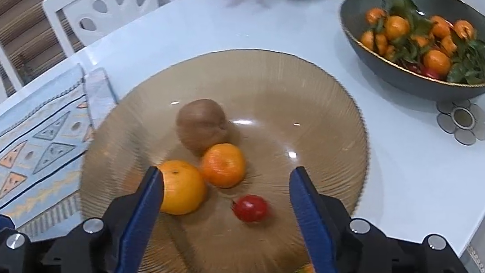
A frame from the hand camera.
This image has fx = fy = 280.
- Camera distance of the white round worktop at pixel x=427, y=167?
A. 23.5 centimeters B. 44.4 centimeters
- A
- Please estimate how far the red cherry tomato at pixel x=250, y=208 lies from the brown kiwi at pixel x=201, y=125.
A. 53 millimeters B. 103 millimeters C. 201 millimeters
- B
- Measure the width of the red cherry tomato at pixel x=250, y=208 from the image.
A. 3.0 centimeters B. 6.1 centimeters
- A
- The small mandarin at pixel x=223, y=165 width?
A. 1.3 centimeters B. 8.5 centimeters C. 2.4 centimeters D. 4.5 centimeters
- D
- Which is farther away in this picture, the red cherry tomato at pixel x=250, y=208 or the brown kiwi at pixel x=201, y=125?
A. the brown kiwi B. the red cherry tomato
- A
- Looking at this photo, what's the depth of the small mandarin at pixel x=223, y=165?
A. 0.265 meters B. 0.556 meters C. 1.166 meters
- A
